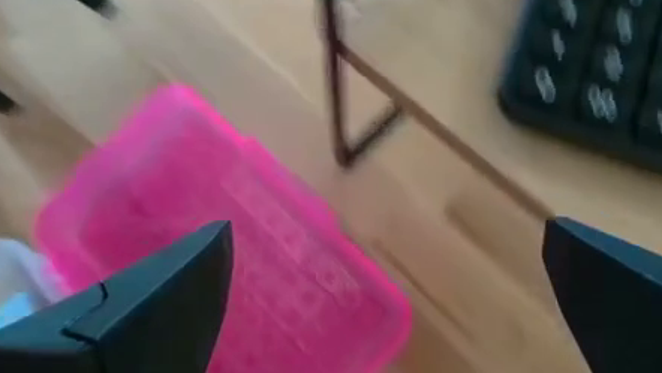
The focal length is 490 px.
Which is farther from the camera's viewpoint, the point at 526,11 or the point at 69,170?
the point at 69,170

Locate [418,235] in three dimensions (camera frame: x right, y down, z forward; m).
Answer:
(0.059, 0.033, 0.328)

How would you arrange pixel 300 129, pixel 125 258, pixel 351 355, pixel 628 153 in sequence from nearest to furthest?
pixel 628 153
pixel 351 355
pixel 125 258
pixel 300 129

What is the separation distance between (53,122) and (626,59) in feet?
1.21

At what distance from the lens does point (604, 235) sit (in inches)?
3.69

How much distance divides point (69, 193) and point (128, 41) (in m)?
0.13

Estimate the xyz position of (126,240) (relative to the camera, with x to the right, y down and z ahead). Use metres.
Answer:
(-0.135, 0.035, 0.330)

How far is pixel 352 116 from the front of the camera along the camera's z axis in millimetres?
360

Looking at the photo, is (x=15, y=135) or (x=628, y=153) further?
(x=15, y=135)

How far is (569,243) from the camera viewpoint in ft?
0.31

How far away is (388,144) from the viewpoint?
351 mm

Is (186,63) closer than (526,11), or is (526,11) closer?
(526,11)

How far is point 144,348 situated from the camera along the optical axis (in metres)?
0.07

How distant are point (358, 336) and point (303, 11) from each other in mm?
255

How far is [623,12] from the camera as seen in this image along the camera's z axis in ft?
0.59

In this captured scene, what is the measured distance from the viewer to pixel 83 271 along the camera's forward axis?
322mm

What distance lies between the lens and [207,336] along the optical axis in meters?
0.10

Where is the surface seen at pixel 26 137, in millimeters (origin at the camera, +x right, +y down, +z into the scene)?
(-223, -37, 360)

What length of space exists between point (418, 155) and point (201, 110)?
164mm

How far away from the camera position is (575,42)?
0.593 feet

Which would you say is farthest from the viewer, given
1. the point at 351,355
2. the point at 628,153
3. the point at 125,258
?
the point at 125,258

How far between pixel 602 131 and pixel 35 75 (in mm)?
393

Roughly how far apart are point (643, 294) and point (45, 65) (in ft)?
1.39
